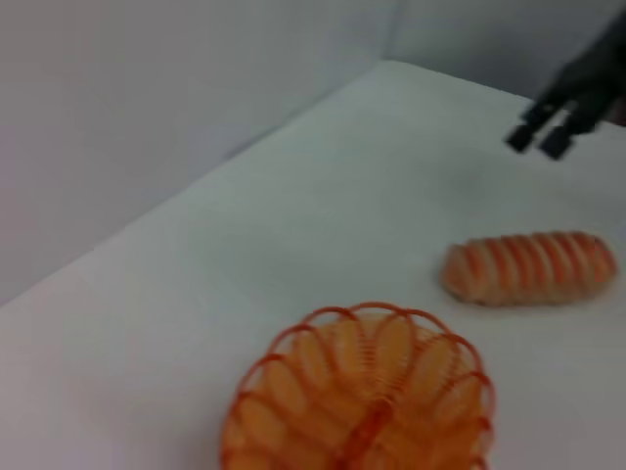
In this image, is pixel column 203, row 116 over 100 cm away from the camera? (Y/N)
N.
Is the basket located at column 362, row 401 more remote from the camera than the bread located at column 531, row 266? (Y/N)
N.
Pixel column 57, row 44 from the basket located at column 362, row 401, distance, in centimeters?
28.1 cm.
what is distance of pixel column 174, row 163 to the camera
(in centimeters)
51.2 cm.
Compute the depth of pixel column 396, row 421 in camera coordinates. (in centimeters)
35.8 cm.
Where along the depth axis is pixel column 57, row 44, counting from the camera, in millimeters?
355 mm.
